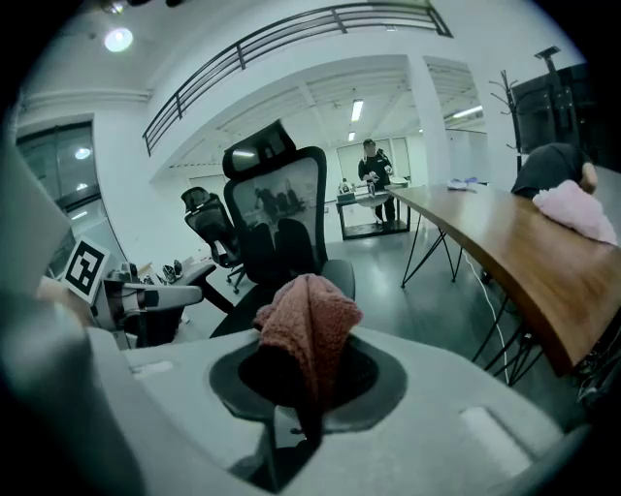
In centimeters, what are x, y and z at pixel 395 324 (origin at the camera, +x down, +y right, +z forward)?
(46.8, 52.3, 78.3)

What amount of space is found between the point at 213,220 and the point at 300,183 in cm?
118.7

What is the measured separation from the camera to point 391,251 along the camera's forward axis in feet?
5.00

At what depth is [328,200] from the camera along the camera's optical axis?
6415 millimetres

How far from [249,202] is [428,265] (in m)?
1.49

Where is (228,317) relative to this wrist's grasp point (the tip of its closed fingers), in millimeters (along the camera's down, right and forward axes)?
(249, -359, 458)

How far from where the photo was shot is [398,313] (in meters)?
0.84

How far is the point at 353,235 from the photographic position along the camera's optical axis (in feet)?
6.68

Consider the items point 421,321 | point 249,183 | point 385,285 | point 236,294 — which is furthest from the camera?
point 236,294

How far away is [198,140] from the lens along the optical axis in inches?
81.86

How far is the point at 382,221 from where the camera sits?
2.17 meters

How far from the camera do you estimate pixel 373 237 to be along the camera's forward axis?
1931mm

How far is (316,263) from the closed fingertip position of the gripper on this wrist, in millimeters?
462

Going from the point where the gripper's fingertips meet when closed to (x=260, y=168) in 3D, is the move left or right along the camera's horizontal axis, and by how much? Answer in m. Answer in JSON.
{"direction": "left", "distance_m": 0.203}

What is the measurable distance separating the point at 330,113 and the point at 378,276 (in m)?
3.81

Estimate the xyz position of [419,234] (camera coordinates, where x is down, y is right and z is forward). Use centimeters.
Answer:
(-18.6, 141.5, 166.0)

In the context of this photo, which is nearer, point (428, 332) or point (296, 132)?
point (428, 332)

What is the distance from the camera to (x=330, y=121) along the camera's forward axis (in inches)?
126.17

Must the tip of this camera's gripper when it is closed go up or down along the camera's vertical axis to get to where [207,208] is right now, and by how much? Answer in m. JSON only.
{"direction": "up", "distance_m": 0.423}

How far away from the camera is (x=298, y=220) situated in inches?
21.51

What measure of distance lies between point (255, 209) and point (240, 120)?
3074 millimetres

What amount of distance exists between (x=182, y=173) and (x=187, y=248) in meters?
2.12

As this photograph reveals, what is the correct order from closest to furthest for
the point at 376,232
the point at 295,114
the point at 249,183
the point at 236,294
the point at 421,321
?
the point at 249,183 → the point at 421,321 → the point at 236,294 → the point at 376,232 → the point at 295,114

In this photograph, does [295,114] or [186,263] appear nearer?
[295,114]

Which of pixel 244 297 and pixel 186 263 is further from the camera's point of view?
pixel 186 263

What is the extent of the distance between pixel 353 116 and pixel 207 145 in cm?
348.2

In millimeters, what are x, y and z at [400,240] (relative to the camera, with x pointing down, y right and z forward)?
(-105, 1112, 1671)
